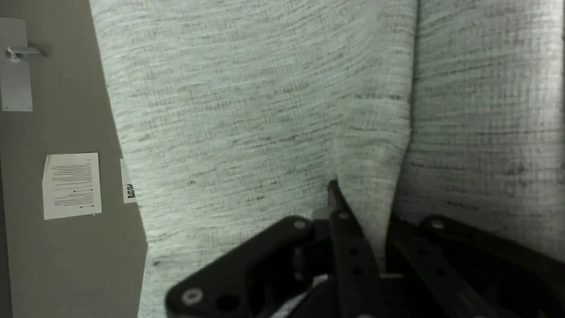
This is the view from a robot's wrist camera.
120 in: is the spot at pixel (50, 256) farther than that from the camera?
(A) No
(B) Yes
A
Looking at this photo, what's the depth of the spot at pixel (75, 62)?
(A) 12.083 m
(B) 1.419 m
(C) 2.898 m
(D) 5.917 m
B
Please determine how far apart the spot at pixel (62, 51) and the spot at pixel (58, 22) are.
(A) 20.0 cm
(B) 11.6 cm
B
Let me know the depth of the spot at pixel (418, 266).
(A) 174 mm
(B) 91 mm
B
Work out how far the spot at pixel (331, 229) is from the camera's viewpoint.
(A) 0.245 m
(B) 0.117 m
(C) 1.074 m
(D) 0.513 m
B
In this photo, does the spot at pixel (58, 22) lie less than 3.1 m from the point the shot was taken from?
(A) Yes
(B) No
A
